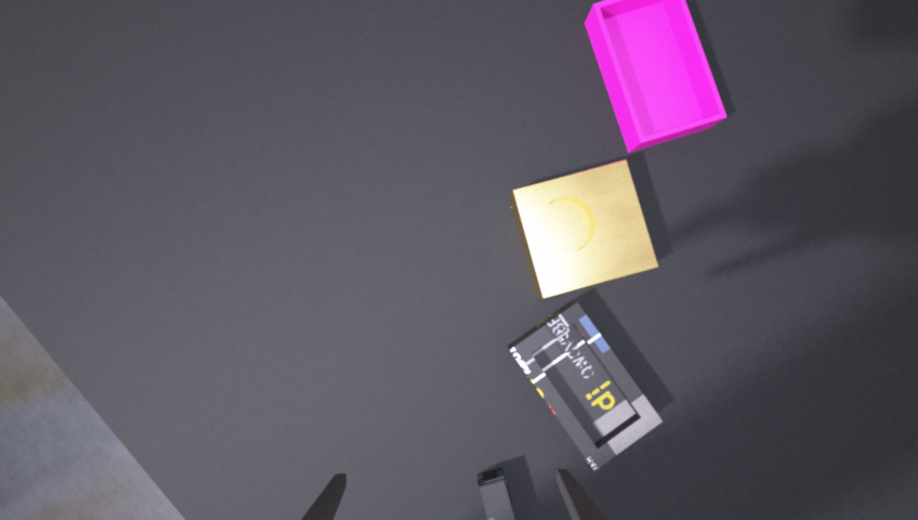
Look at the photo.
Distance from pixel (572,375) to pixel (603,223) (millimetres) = 91
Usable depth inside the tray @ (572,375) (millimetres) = 8
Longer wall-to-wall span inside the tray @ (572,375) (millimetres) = 65
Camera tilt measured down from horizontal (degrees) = 86
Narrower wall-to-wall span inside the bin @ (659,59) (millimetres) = 48
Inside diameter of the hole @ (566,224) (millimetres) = 33
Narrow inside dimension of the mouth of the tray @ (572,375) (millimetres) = 31
